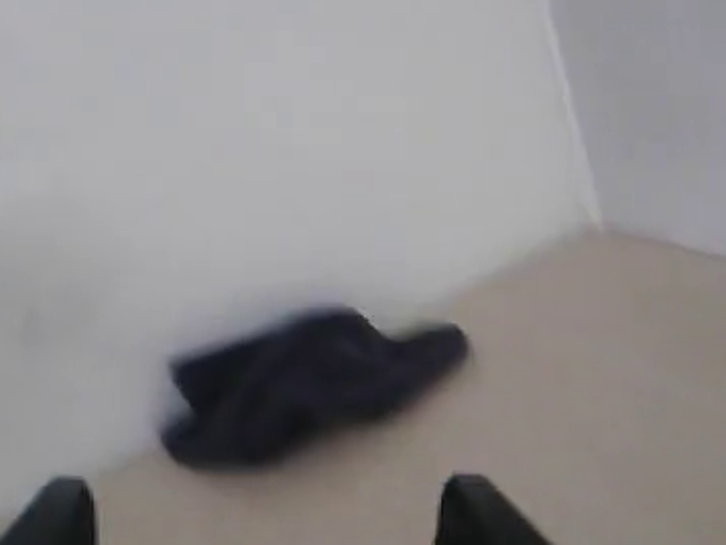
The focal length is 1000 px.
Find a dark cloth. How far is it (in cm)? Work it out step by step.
Location: (324, 373)
Opposite edges: (162, 433), (457, 327)
Apparent span = √((457 - 162)² + (433 - 327)²) = 313 px
Physical span ≈ 22.0 cm
Depth = focal length × physical span / apparent span = 1000 × 22.0 / 313 = 70.3 cm
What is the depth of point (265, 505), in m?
0.601
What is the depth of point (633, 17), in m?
0.655
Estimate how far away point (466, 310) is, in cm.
75.4
